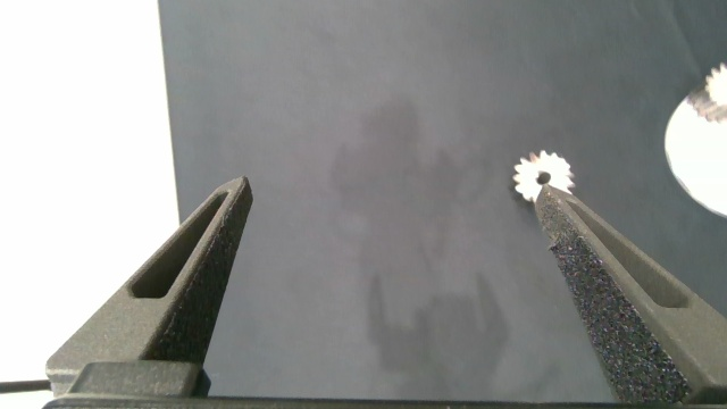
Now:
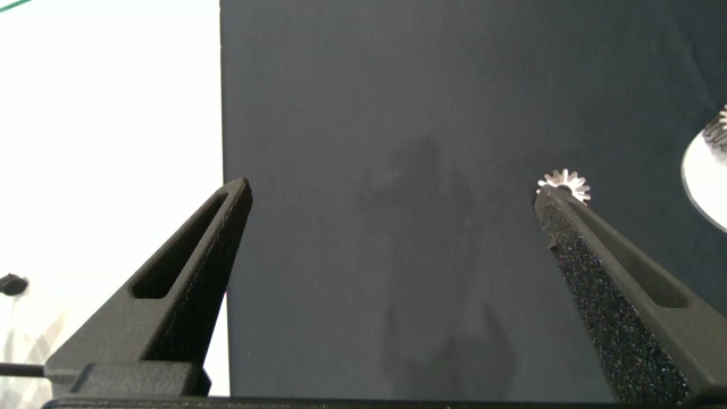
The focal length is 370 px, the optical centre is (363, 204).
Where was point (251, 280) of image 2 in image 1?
hidden
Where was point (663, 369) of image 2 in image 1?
on the gripper
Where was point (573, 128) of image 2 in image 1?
[550, 103]
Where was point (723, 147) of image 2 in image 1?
[707, 116]
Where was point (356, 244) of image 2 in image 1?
[322, 245]
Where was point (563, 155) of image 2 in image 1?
[541, 133]
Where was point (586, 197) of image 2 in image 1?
[570, 182]
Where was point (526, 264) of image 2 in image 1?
[506, 256]
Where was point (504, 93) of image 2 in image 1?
[475, 67]
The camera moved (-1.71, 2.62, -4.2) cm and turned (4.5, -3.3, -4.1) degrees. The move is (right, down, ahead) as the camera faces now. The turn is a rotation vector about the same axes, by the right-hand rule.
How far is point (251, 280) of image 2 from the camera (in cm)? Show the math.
Match in image 1: hidden, so can't triangulate
Estimated depth ~ 46.2 cm
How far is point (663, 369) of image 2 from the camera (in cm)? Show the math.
Match in image 1: it moves with the camera, so can't triangulate
Estimated depth ~ 7.0 cm
